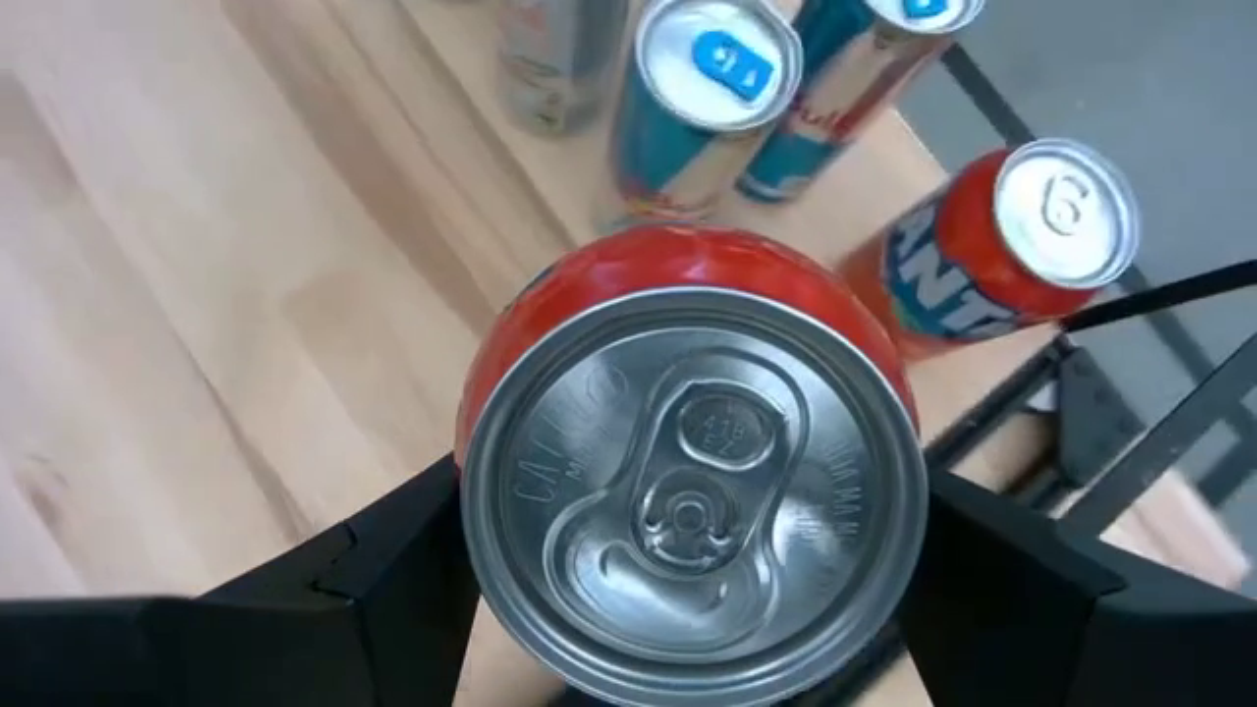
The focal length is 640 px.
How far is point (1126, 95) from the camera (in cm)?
148.9
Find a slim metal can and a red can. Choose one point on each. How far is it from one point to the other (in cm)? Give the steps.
Slim metal can: at (713, 71), depth: about 19.7 cm
Red can: at (1002, 254), depth: about 21.7 cm
Offset in the image plane: about 11.5 cm
Depth offset = 21.7 - 19.7 = 2.0 cm
Total distance = sqrt(offset in the image plane^2 + depth offset^2) = sqrt(11.5^2 + 2.0^2) = 11.7 cm
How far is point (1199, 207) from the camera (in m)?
1.453
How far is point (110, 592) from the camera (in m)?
0.298
